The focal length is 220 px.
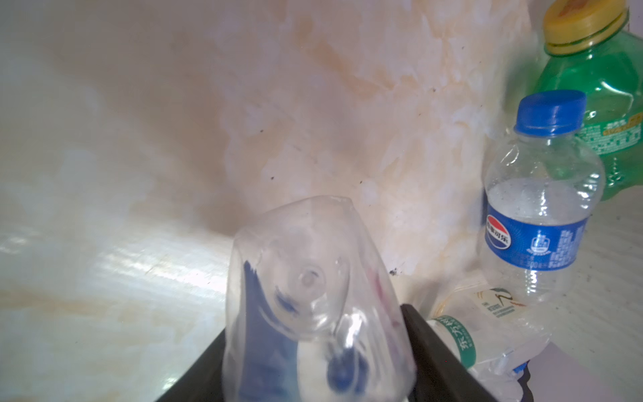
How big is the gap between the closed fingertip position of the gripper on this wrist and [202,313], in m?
0.07

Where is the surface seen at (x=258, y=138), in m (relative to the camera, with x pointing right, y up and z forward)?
(-0.030, 0.022, 0.102)

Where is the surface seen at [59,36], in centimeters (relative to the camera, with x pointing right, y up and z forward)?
(-8.1, 4.4, 6.8)

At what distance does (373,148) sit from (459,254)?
0.15m

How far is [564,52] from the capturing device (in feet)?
0.43

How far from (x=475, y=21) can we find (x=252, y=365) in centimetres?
19.1

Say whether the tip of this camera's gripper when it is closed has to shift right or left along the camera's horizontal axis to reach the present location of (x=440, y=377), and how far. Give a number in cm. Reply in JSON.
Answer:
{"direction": "right", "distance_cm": 3.3}

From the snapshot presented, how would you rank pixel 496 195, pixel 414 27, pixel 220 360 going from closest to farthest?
pixel 220 360 < pixel 414 27 < pixel 496 195

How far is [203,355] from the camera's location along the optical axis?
6.7 centimetres

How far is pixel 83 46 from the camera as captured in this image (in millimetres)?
71

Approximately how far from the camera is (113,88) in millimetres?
77

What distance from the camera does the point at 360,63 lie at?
0.363ft

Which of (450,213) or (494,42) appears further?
(450,213)

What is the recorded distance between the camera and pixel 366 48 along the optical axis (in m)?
0.11

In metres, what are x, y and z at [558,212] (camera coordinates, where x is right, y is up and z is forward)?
(0.150, -0.013, 0.144)

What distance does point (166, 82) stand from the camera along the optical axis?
0.08 meters

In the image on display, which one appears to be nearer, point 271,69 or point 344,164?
point 271,69

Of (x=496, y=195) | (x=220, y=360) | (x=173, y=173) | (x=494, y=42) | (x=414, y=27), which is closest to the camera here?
(x=220, y=360)

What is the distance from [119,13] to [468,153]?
7.91 inches

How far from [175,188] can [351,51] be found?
0.10m

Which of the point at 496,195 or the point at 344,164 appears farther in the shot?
the point at 496,195

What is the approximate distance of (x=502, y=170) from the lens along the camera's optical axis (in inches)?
6.30

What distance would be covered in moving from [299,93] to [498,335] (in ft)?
0.80

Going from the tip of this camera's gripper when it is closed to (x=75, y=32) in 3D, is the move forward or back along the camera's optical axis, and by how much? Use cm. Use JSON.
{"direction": "back", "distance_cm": 2.5}

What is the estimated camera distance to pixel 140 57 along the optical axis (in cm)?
7.7

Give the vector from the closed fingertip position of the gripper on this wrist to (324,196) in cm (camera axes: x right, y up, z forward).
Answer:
(0.0, 4.8, 3.3)

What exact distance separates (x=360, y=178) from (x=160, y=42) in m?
0.10
